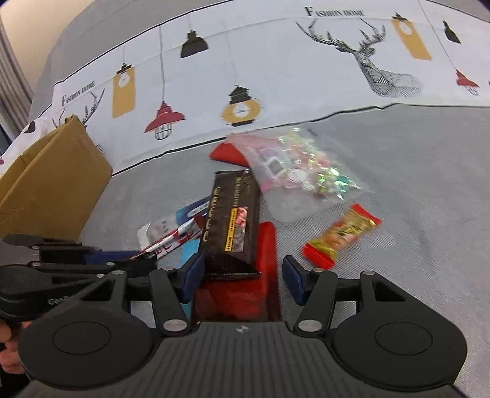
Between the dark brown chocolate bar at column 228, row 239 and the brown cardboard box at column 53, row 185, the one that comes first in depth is the dark brown chocolate bar.
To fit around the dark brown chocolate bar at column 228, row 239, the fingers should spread 3.7 cm.
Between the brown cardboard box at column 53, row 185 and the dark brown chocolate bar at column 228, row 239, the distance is 27.3 cm.
